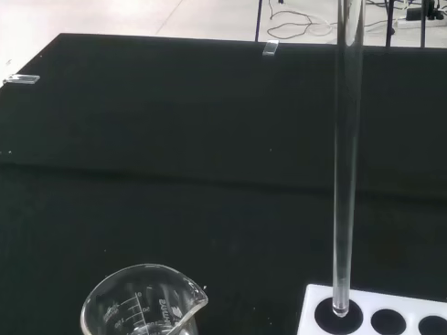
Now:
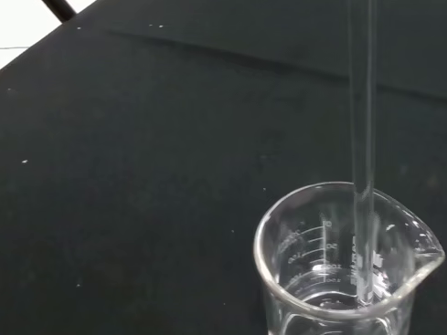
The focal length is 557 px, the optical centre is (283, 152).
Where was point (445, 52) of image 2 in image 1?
[243, 145]
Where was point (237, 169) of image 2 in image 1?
[83, 264]
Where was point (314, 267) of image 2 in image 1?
[138, 327]
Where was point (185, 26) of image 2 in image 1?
[31, 150]
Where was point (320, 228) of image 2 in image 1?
[134, 298]
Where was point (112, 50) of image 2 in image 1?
out of view
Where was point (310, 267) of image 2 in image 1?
[134, 328]
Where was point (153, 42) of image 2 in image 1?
[3, 167]
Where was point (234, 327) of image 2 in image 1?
out of view
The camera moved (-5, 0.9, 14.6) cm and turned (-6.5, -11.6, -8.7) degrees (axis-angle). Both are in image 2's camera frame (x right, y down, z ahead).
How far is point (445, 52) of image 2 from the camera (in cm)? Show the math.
Match in image 1: (243, 145)
Lens distortion: small
Without the rotation = (243, 145) rotated by (6.5, 11.6, 8.7) degrees = (363, 84)
Parallax in x = 363 - 445 = -82 px
Pixels from centre = 363 - 283 = 80 px
Depth = (focal length * move right - pixels from centre * move ahead) / parallax = (557 * (-5) - 80 * 14.6) / (-82) = (-2785 - 1168) / (-82) = -3953 / (-82) = 48.2 cm
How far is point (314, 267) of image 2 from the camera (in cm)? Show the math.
Match in image 1: (138, 327)
Lens distortion: small
Without the rotation = (138, 327) rotated by (6.5, 11.6, 8.7) degrees = (237, 241)
Parallax in x = 237 - 314 = -77 px
Pixels from centre = 237 - 283 = -46 px
Depth = (focal length * move right - pixels from centre * move ahead) / parallax = (557 * (-5) - (-46) * 14.6) / (-77) = (-2785 - (-671.6)) / (-77) = -2113.4 / (-77) = 27.4 cm
